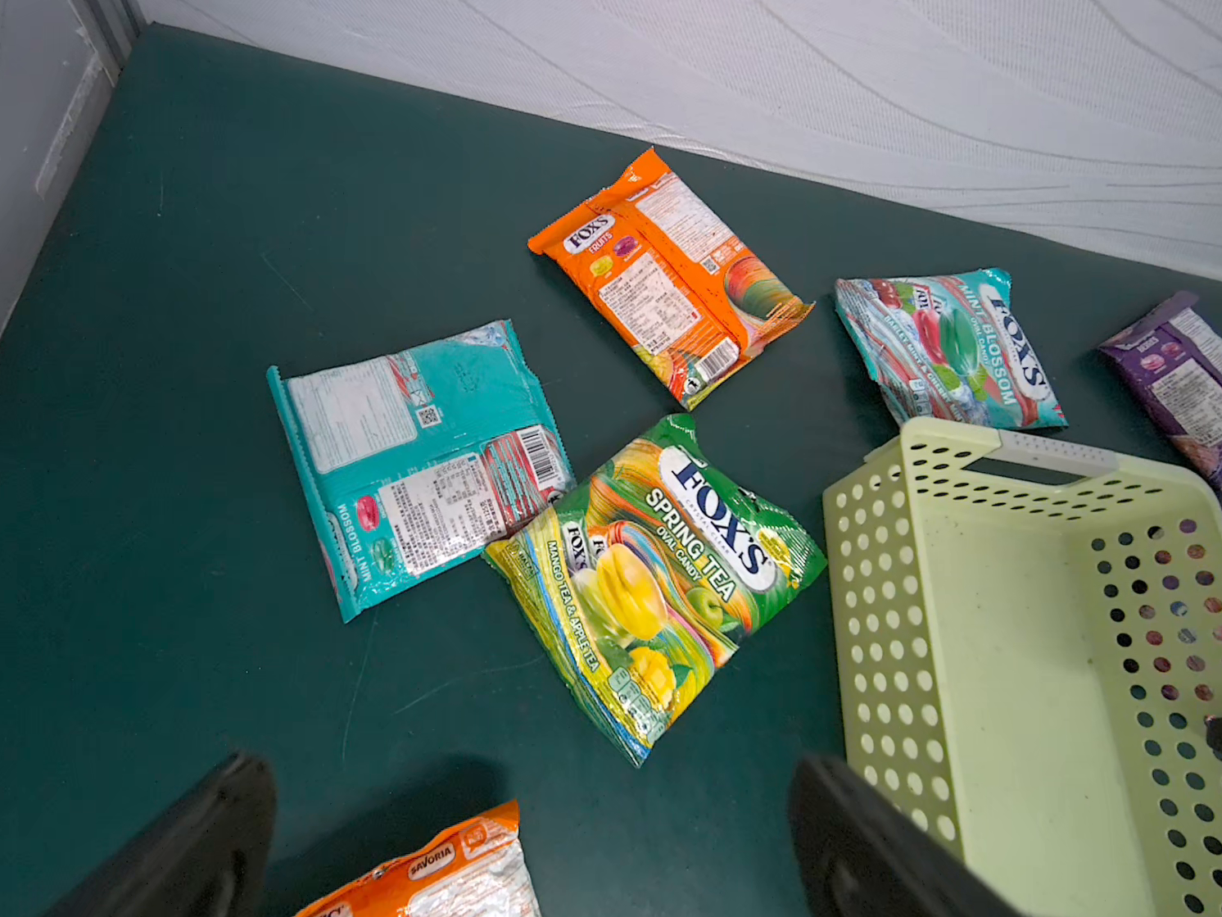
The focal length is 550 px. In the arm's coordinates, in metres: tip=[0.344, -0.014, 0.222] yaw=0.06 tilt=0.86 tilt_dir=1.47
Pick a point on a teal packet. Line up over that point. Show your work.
Teal packet: pixel (423, 432)
Where the gripper would land: (461, 736)
Offset right in the image ≈ -0.030 m
Offset up in the image ≈ 0.149 m
Image right, in the arm's axes = (cos(yaw), sin(yaw)) = (cos(0.06), sin(0.06)) = (0.998, 0.060)
Image up, in the arm's axes = (-sin(yaw), cos(yaw)) = (-0.060, 0.998)
Move = offset right * image right + offset up * image up = -0.030 * (0.998, 0.060) + 0.149 * (-0.060, 0.998) = (-0.039, 0.147) m
New position = tip + move = (0.344, -0.014) + (-0.039, 0.147) = (0.305, 0.133) m
Length of the move = sqrt((-0.039)^2 + 0.147^2) = 0.152 m
Lined up already (within 0.02 m)? 0.152 >= 0.02, so no
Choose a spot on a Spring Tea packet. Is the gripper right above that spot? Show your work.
Spring Tea packet: pixel (658, 561)
Where the gripper would land: (461, 736)
Offset right in the image ≈ 0.107 m
Offset up in the image ≈ 0.086 m
Image right, in the arm's axes = (cos(yaw), sin(yaw)) = (cos(0.06), sin(0.06)) = (0.998, 0.060)
Image up, in the arm's axes = (-sin(yaw), cos(yaw)) = (-0.060, 0.998)
Move = offset right * image right + offset up * image up = 0.107 * (0.998, 0.060) + 0.086 * (-0.060, 0.998) = (0.102, 0.092) m
New position = tip + move = (0.344, -0.014) + (0.102, 0.092) = (0.446, 0.078) m
Length of the move = sqrt(0.102^2 + 0.092^2) = 0.137 m
Lined up (within 0.02 m)? 0.137 >= 0.02, so no
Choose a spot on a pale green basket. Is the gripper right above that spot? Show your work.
Pale green basket: pixel (1046, 616)
Where the gripper would land: (461, 736)
Offset right in the image ≈ 0.376 m
Offset up in the image ≈ 0.064 m
Image right, in the arm's axes = (cos(yaw), sin(yaw)) = (cos(0.06), sin(0.06)) = (0.998, 0.060)
Image up, in the arm's axes = (-sin(yaw), cos(yaw)) = (-0.060, 0.998)
Move = offset right * image right + offset up * image up = 0.376 * (0.998, 0.060) + 0.064 * (-0.060, 0.998) = (0.371, 0.086) m
New position = tip + move = (0.344, -0.014) + (0.371, 0.086) = (0.715, 0.072) m
Length of the move = sqrt(0.371^2 + 0.086^2) = 0.381 m
Lined up (within 0.02 m)? 0.381 >= 0.02, so no
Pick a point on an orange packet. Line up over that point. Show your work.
Orange packet: pixel (691, 298)
Where the gripper would land: (461, 736)
Offset right in the image ≈ 0.145 m
Offset up in the image ≈ 0.260 m
Image right, in the arm's axes = (cos(yaw), sin(yaw)) = (cos(0.06), sin(0.06)) = (0.998, 0.060)
Image up, in the arm's axes = (-sin(yaw), cos(yaw)) = (-0.060, 0.998)
Move = offset right * image right + offset up * image up = 0.145 * (0.998, 0.060) + 0.260 * (-0.060, 0.998) = (0.129, 0.268) m
New position = tip + move = (0.344, -0.014) + (0.129, 0.268) = (0.473, 0.254) m
Length of the move = sqrt(0.129^2 + 0.268^2) = 0.297 m
Lined up already (within 0.02 m)? 0.297 >= 0.02, so no
